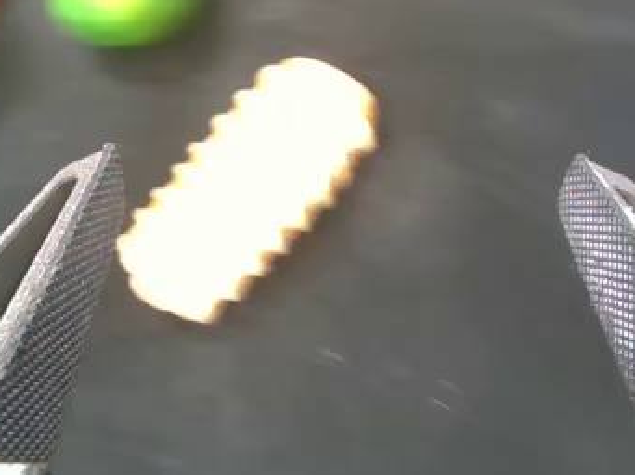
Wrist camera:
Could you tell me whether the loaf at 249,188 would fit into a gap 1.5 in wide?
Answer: no
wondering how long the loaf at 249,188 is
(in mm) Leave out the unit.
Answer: 154
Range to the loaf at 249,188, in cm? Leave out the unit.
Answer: 29.4
